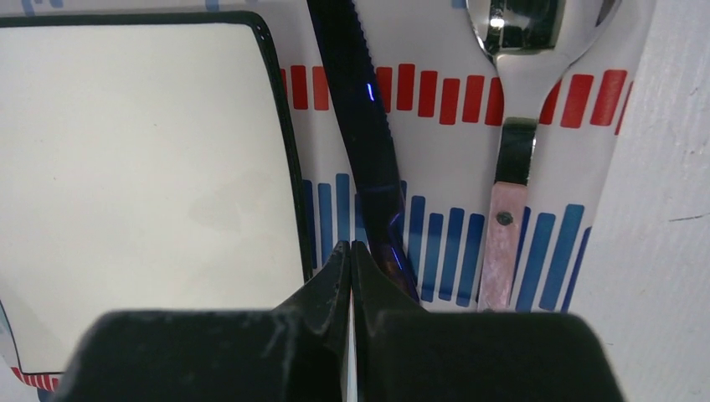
Using depth, how far is the plate located at (142, 151) from the pink-handled spoon located at (509, 193)?
0.162 metres
Which is at a greater distance from the camera, the plate located at (142, 151) or the pink-handled spoon located at (509, 193)?
the plate
Pick the farther one: the dark blue knife located at (363, 126) or the surface at (565, 49).
the dark blue knife located at (363, 126)
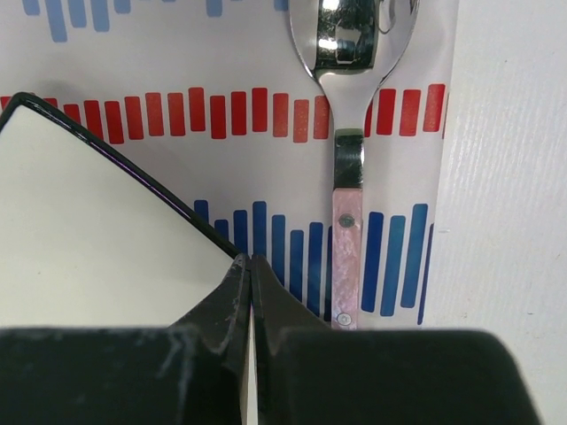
Using depth, how far is the pink handle located at (347, 252) from the surface at (475, 36)?
0.099 metres
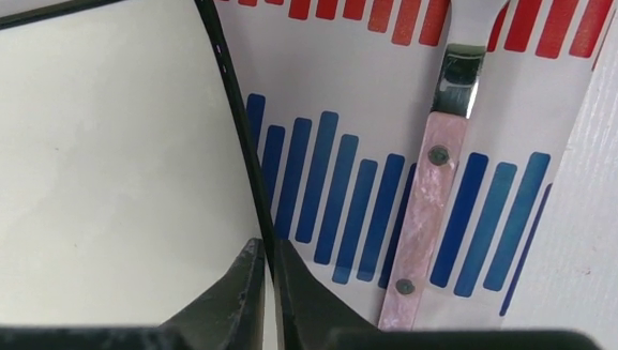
Using depth, how far is the pink-handled spoon located at (435, 179) from the surface at (583, 285)?
0.069 metres
